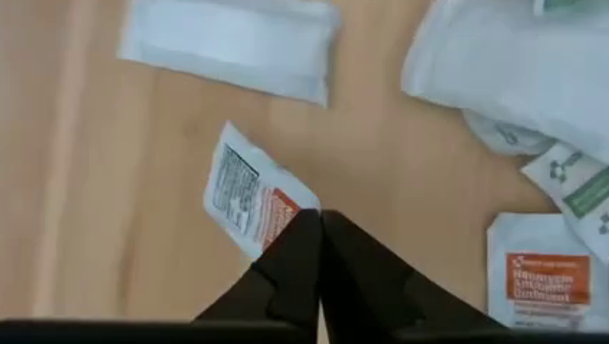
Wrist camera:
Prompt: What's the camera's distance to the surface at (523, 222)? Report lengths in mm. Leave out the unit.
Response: 145

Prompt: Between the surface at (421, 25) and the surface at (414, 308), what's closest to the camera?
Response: surface at (414, 308)

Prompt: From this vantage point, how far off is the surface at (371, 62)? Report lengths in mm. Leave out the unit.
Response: 155

